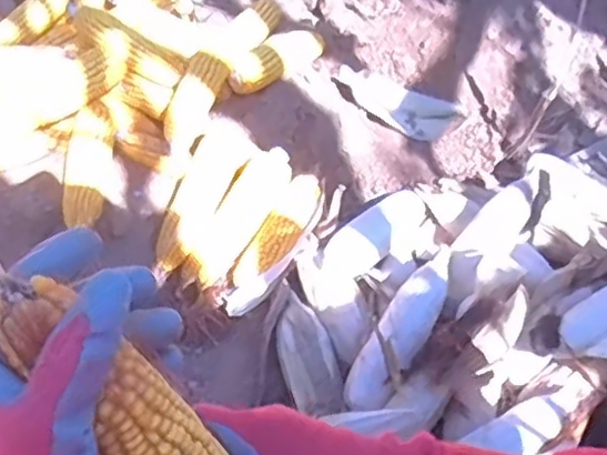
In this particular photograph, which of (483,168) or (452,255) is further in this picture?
(483,168)

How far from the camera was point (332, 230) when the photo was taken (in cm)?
88.5

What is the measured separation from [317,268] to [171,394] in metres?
0.555

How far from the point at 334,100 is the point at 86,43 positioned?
0.357 metres

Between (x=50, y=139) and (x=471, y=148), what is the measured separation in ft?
1.964

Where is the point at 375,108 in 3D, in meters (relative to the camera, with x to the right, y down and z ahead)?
(0.107, -0.177, 1.060)

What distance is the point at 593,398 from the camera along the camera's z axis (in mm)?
769

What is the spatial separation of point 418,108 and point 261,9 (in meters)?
0.305

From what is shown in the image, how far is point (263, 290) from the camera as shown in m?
0.850

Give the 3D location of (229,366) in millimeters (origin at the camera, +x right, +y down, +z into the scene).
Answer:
(-87, 163, 824)

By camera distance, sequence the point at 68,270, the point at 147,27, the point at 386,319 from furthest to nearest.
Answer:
1. the point at 147,27
2. the point at 386,319
3. the point at 68,270

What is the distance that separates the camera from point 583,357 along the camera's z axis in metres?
0.768

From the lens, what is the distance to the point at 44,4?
1074 millimetres

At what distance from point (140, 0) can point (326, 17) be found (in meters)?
0.303

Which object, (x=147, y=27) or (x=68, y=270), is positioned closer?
(x=68, y=270)

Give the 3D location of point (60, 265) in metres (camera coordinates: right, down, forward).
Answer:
(-0.109, 0.017, 0.312)

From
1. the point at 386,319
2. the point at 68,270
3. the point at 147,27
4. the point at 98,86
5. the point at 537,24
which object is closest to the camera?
the point at 68,270

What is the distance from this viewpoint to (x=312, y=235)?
88.8 centimetres

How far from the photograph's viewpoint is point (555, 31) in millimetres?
1176

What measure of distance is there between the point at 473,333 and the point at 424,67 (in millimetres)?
516

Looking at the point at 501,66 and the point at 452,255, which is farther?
the point at 501,66

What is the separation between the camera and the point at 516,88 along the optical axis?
1116 mm

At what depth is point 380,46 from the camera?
1123 mm
